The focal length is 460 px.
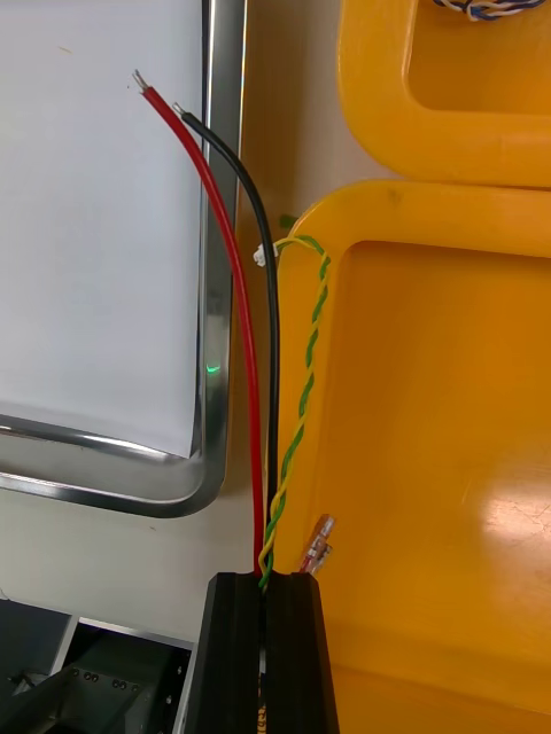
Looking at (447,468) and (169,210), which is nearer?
(169,210)

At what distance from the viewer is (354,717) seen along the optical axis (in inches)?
10.49

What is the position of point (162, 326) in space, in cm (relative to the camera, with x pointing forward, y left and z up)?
(21.1, 4.8, 1.9)

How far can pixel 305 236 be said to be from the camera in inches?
4.70

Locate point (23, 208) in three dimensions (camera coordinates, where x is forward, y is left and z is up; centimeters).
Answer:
(20.0, 10.8, 7.1)

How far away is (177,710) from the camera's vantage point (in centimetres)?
55.3

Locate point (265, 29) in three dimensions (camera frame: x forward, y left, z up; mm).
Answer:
(161, 0, 121)

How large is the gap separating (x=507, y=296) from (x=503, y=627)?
189 mm

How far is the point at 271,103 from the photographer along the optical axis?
0.17 metres

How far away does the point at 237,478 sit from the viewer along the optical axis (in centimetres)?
24.6

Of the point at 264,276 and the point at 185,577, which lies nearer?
the point at 264,276

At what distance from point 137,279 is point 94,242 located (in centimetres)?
2.4

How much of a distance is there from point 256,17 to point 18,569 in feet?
1.15

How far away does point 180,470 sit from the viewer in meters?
0.23

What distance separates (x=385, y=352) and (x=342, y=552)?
0.391 ft

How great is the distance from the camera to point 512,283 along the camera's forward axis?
177 millimetres

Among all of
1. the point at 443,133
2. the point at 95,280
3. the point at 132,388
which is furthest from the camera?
the point at 132,388

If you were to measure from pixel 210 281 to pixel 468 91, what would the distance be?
0.11 metres

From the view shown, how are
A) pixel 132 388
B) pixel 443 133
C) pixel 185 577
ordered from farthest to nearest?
1. pixel 185 577
2. pixel 132 388
3. pixel 443 133

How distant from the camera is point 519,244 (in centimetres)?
11.1

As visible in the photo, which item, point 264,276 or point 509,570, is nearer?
point 264,276

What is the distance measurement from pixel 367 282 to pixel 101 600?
0.28 m

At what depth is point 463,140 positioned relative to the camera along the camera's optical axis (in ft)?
0.34
